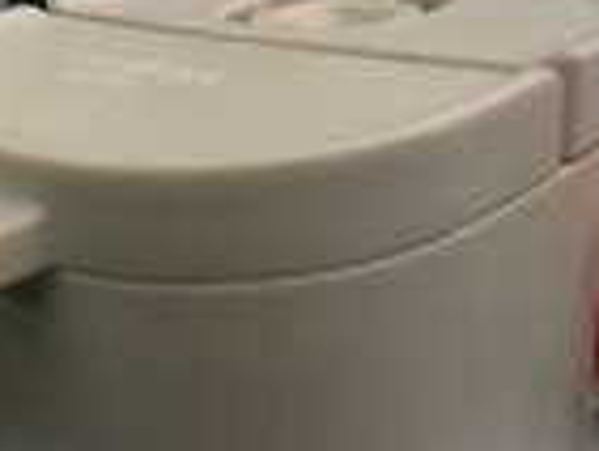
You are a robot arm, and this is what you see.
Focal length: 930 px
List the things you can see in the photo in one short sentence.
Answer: A pale grey plastic appliance or container with a lid fills most of the view, with a bit of something red at the right edge.
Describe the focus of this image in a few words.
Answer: Blurry and low in detail.
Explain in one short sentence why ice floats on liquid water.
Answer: Ice floats because it is less dense than liquid water.
Is distance camera to the point at (x=265, y=385) smaller than 10 cm?
Answer: Yes.
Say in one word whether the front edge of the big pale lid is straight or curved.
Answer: Curved
